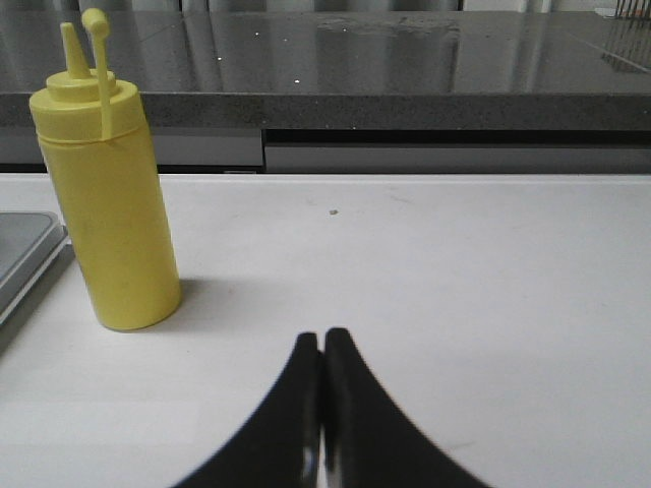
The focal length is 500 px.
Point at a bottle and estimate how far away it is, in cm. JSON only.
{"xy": [89, 114], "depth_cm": 28.0}
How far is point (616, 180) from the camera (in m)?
0.56
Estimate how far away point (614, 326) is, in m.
0.36
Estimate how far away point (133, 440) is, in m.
0.28
